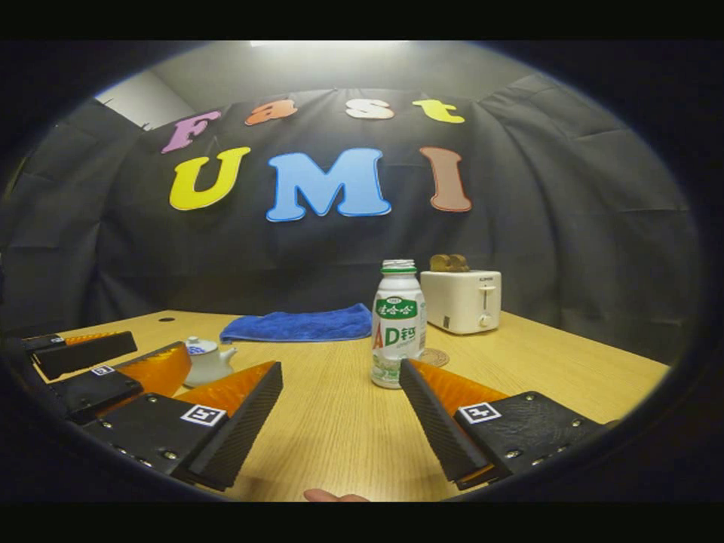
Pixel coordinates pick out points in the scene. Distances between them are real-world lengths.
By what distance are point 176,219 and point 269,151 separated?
1.412 ft

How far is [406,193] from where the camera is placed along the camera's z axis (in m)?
0.63

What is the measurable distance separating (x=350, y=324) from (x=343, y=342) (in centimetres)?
6.4

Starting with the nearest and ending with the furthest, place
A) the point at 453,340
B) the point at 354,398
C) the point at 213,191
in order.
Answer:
the point at 354,398 → the point at 453,340 → the point at 213,191

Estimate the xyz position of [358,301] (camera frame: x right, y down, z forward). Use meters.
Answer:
(-0.009, 0.094, 0.635)

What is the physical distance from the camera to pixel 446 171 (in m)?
0.64

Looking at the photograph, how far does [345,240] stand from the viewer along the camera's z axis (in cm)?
62.6

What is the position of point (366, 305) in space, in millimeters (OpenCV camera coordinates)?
(15, 105, 635)

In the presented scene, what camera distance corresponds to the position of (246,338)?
0.40 meters

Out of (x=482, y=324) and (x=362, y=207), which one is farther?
(x=362, y=207)

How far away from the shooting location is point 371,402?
0.22 meters

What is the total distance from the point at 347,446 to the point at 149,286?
2.834 ft

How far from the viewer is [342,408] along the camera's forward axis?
203 millimetres

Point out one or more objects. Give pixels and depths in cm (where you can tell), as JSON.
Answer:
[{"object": "toaster", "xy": [461, 300], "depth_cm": 44.4}, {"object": "wooden table", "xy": [558, 362]}, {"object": "water bottle", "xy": [398, 323]}, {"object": "coaster", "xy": [435, 357], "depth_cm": 33.9}]

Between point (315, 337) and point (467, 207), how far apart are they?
62.3 cm

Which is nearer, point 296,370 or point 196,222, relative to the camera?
point 296,370

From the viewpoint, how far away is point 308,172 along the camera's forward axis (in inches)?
23.99

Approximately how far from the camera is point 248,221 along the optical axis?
1.981 ft
